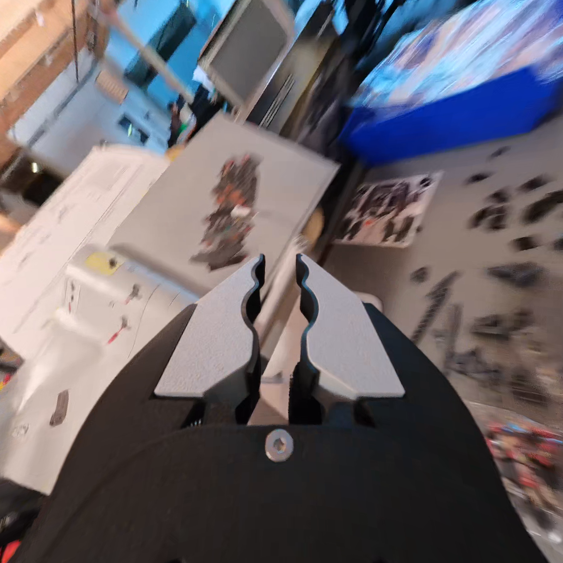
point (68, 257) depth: 288 mm
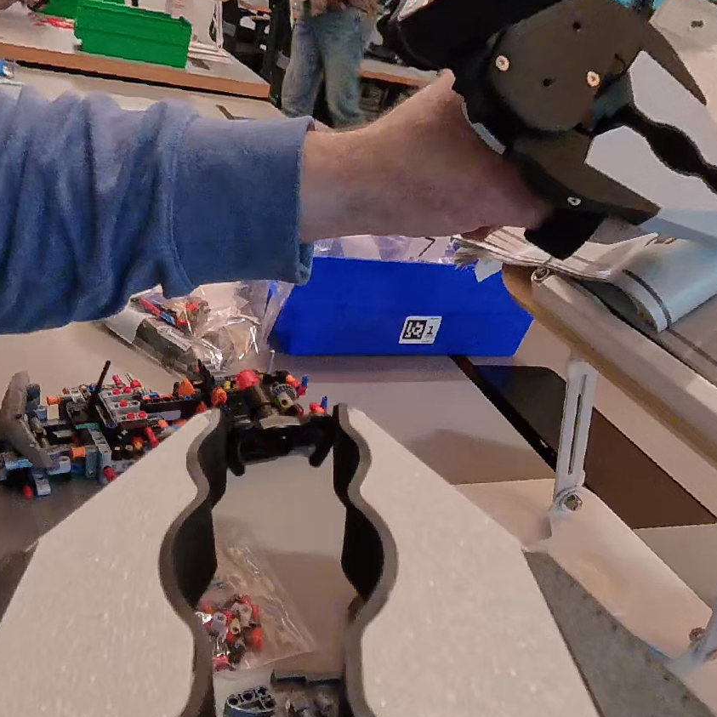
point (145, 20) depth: 1878 mm
